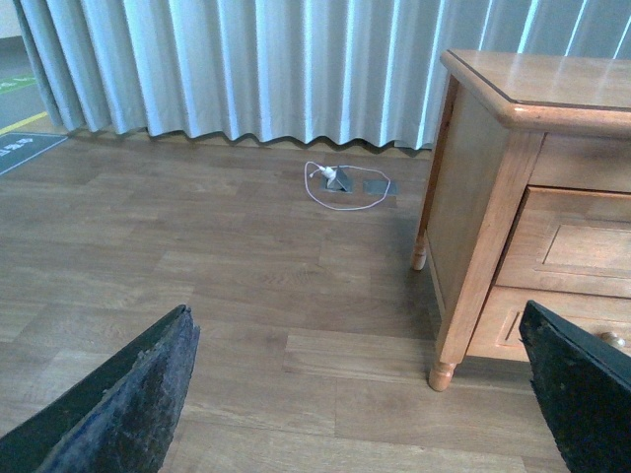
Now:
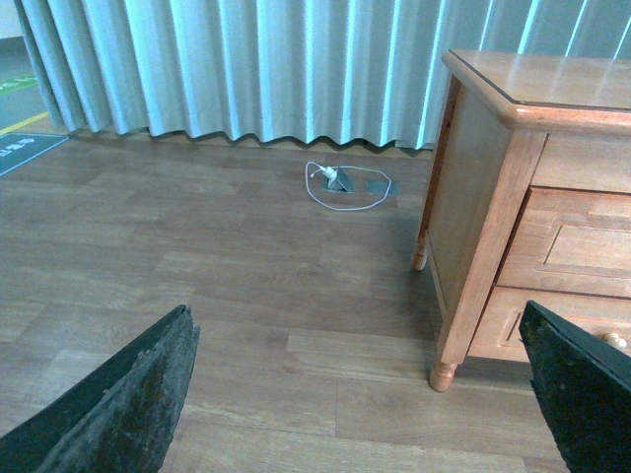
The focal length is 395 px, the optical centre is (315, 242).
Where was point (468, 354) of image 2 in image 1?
[467, 353]
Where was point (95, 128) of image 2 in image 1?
[93, 128]
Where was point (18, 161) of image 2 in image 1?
[16, 160]
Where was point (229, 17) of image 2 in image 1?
[228, 17]
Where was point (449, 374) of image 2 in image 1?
[448, 374]
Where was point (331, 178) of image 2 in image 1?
[331, 178]
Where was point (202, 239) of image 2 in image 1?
[201, 239]
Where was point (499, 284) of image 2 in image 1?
[498, 283]
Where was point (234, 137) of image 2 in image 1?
[233, 137]
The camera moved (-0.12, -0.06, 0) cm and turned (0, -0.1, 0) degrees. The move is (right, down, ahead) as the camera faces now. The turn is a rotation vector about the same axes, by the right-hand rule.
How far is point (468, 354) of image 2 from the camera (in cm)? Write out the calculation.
Match in image 1: (467, 353)
Lens distortion: small
Corrected for the turn = (467, 353) rotated by (0, 0.1, 0) degrees = (468, 353)
Parallax in y = 353 - 354 = -1 px, too small to triangulate
Depth by eye: about 63.8 cm
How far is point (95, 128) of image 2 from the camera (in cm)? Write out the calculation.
Match in image 1: (93, 128)
Lens distortion: small
Corrected for the turn = (93, 128) rotated by (0, 0.1, 0) degrees = (94, 128)
Parallax in x = 94 - 95 = -1 px, too small to triangulate
Depth by eye: about 178.2 cm
